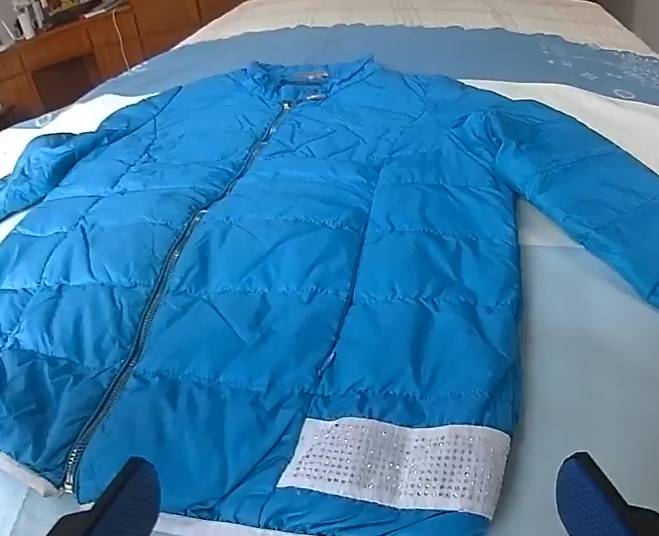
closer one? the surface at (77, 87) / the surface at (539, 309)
The surface at (539, 309)

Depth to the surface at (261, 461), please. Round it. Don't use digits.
Twenty-one centimetres

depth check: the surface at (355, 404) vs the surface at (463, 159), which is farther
The surface at (463, 159)

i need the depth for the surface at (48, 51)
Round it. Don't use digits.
Two hundred twenty-eight centimetres

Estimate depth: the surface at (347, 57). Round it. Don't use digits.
Sixty-nine centimetres

